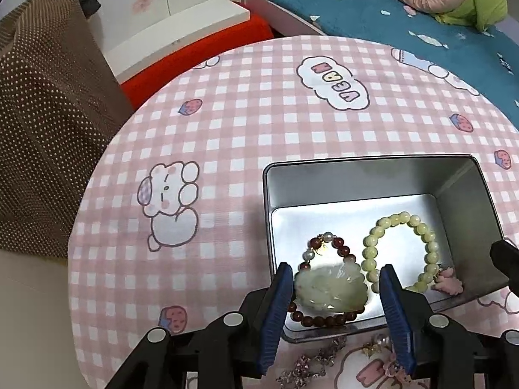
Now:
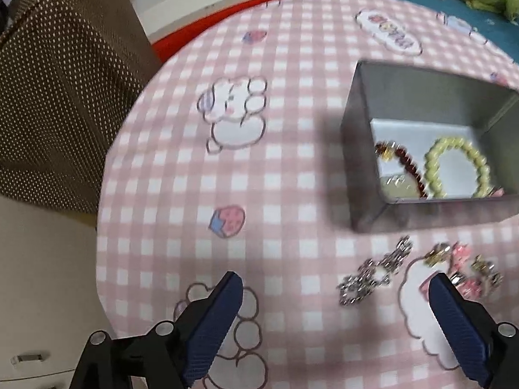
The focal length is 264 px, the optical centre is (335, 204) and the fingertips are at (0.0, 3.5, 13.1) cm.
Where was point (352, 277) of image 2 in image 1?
[288, 372]
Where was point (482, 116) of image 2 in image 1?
[434, 183]
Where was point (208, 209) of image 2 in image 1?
[156, 308]
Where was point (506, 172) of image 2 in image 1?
[459, 242]
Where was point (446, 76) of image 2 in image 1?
[379, 160]
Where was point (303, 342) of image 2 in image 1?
out of view
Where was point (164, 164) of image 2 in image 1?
[114, 261]
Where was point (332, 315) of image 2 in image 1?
out of view
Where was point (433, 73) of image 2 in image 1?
[360, 160]
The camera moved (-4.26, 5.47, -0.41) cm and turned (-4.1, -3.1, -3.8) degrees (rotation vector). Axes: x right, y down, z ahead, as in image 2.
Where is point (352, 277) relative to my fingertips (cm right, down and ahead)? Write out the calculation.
Same point in image 1: (288, 372)
Lens distortion: too large to triangulate
Depth by eye ≈ 16.8 cm
Right of the camera ≈ 1.1 cm
Down from the camera ≈ 4.8 cm
From the fingertips = (right, down, depth) - fingertips = (1.1, 4.8, 16.8) - (0.0, 3.5, 13.1) = (1.1, 1.3, 3.7) cm
Between the fingers? no
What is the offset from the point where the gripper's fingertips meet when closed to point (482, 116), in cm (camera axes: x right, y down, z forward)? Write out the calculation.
Same point in image 1: (434, 183)
Lens distortion: too large to triangulate
Depth by eye ≈ 20.3 cm
Right of the camera ≈ 13.3 cm
Down from the camera ≈ -8.0 cm
From the fingertips = (right, down, depth) - fingertips = (13.3, -8.0, 20.3) - (0.0, 3.5, 13.1) = (13.3, -11.5, 7.2) cm
Between the fingers? no
